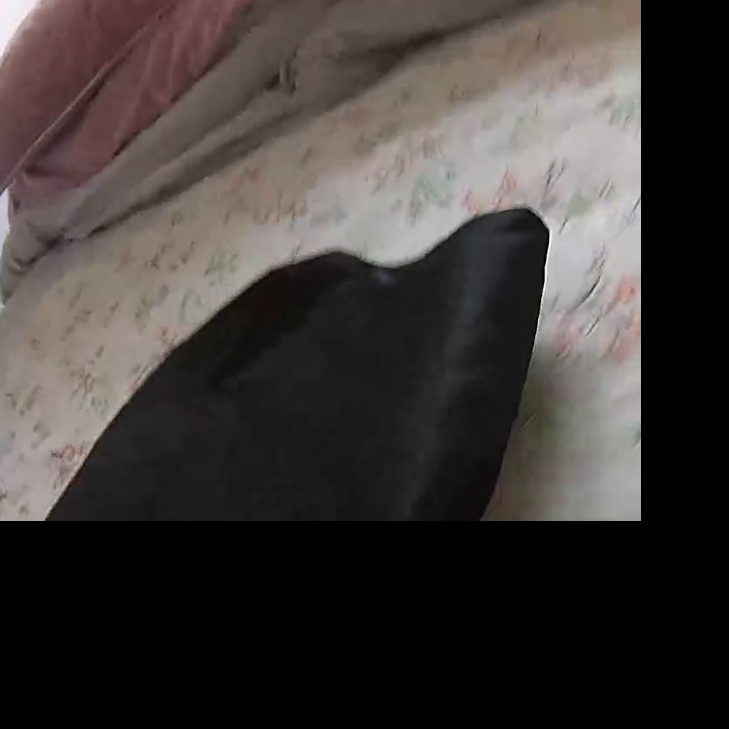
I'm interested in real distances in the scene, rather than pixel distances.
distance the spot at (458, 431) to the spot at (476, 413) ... 0.7 centimetres
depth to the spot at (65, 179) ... 87.4 centimetres
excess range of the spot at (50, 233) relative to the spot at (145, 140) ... 19.2 centimetres
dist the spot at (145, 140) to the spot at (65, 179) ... 20.7 centimetres
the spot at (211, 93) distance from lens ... 66.7 centimetres
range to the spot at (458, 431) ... 15.0 centimetres
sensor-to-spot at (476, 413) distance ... 15.4 centimetres
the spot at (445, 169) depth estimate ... 35.3 centimetres
